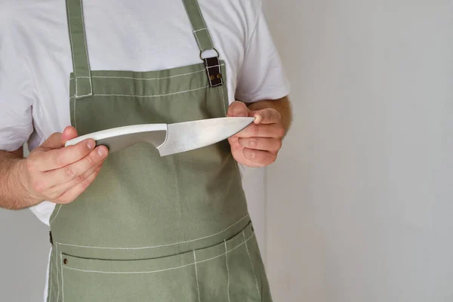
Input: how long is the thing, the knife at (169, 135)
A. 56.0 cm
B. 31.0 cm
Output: B. 31.0 cm
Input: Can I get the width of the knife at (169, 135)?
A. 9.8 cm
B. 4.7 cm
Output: B. 4.7 cm
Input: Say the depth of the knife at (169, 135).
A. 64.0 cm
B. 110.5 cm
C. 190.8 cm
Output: B. 110.5 cm
